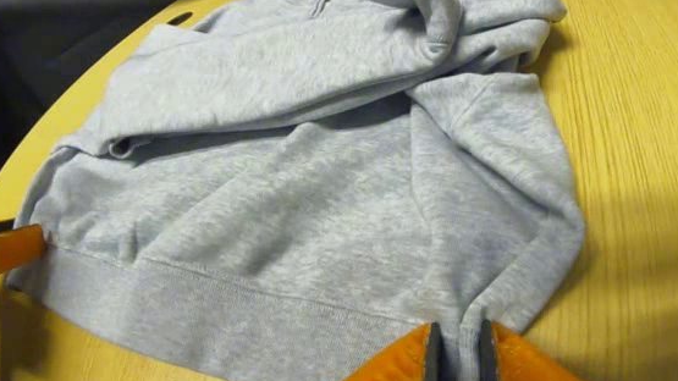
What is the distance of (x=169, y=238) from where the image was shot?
19.5 cm

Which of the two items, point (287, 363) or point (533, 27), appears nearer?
point (287, 363)

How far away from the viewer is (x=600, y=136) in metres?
0.186

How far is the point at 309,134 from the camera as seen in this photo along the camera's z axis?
22.7 cm

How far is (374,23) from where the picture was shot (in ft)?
0.708

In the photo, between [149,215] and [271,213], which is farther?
[149,215]

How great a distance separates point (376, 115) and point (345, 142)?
2.9 cm

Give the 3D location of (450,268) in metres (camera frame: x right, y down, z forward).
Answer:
(0.042, 0.035, 0.147)

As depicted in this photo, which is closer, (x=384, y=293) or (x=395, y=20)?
(x=384, y=293)

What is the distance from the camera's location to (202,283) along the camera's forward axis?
18.1 centimetres

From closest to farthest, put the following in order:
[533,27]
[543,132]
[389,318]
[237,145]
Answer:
1. [389,318]
2. [543,132]
3. [533,27]
4. [237,145]

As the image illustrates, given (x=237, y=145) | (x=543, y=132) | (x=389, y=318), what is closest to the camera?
(x=389, y=318)

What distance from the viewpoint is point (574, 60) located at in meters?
0.234

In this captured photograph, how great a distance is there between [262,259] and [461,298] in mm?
95

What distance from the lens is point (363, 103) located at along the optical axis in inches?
8.66

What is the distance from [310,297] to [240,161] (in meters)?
0.110

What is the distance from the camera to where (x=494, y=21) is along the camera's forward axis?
0.714 feet

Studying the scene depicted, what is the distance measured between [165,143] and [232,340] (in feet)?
0.597

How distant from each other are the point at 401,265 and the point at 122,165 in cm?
23.9

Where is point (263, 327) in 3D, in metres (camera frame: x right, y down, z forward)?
(-0.037, 0.068, 0.165)

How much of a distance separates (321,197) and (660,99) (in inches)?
8.88

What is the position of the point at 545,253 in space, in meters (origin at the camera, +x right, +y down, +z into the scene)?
(0.084, 0.031, 0.145)

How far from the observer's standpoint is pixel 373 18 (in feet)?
0.716
